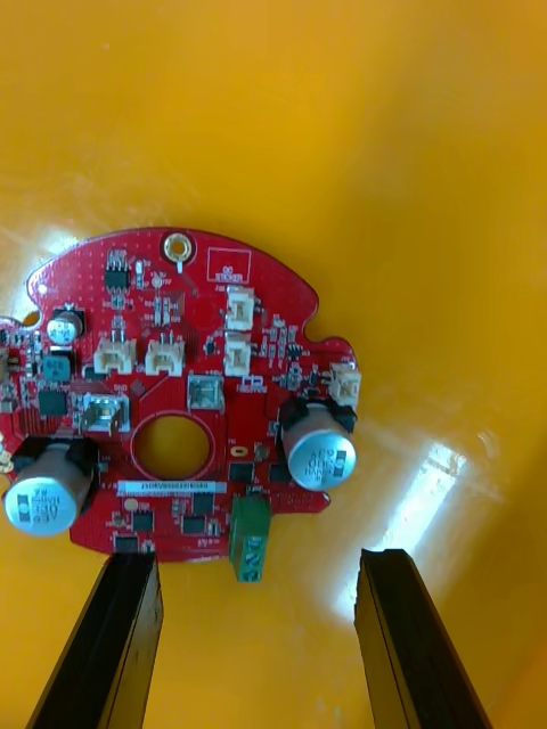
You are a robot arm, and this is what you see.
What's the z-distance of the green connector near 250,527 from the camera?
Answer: 0.111 meters
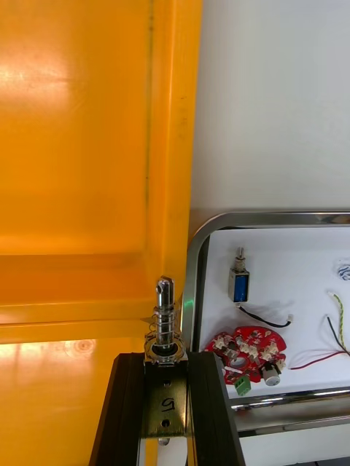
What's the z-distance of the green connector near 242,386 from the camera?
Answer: 0.306 meters
